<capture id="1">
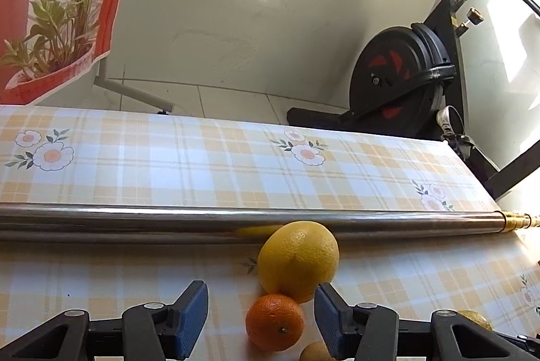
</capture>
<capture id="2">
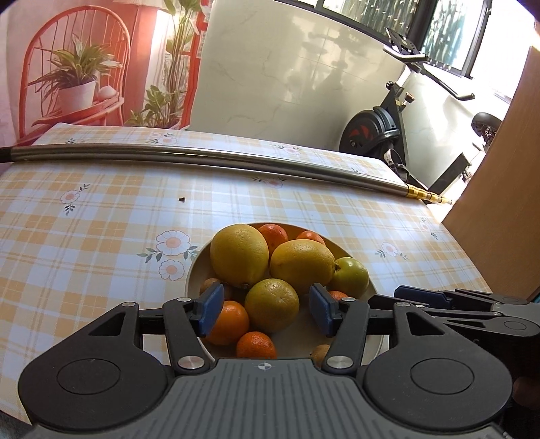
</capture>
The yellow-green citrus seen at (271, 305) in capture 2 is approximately 4.3 cm in width.
